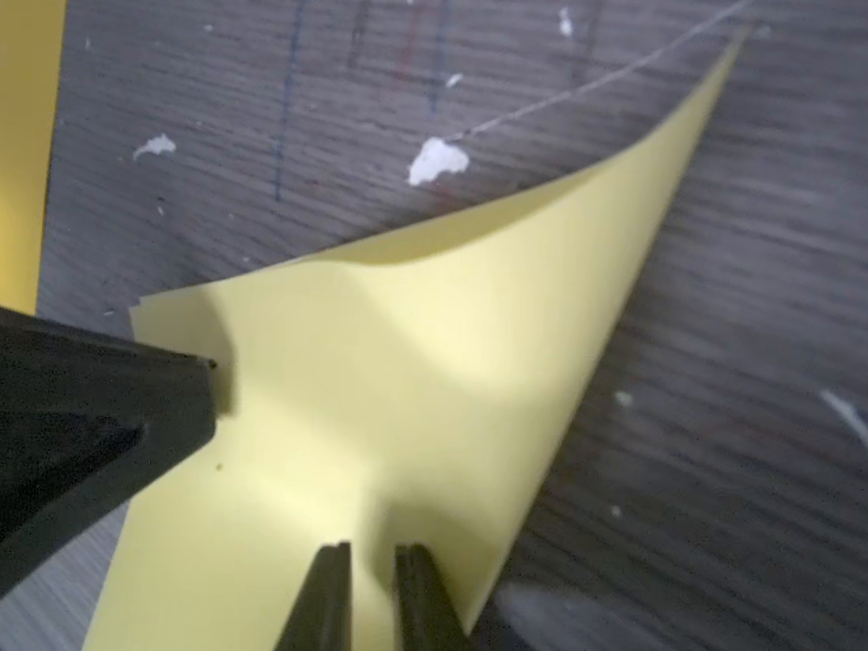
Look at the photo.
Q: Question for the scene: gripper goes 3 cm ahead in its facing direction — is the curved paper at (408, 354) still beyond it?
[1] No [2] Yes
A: 1
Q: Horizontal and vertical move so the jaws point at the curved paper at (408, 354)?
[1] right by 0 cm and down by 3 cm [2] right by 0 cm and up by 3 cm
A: 2
